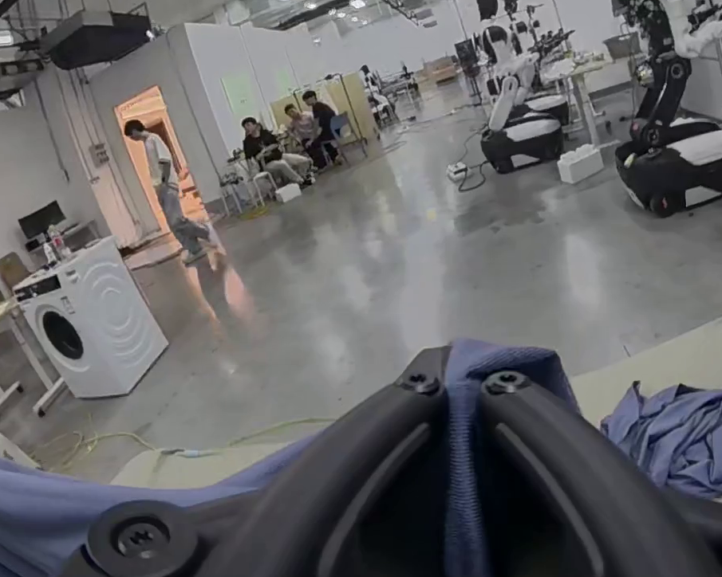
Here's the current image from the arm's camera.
In the actual world, point (258,168) is how far from point (475,156)? -> Somewhere around 3.40 meters.
Is it the case that point (376,42) lies farther from the camera than point (398,198)? -> Yes
Range to point (148,382)? -> The depth is 2.73 meters.
What is the depth value of point (258,168)? -> Around 6.36 meters.
